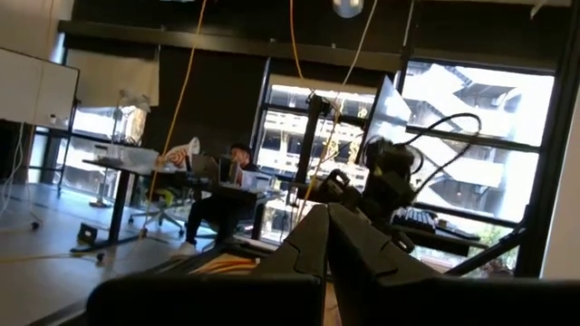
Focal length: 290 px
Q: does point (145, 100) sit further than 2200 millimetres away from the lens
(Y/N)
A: Y.
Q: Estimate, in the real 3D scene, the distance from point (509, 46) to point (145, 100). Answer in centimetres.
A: 424.5 centimetres.
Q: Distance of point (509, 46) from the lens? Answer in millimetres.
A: 2854 millimetres.
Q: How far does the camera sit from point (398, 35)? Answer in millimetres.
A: 3129 millimetres.
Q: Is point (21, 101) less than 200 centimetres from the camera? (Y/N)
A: N.
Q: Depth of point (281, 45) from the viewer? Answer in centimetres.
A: 345.4 centimetres.
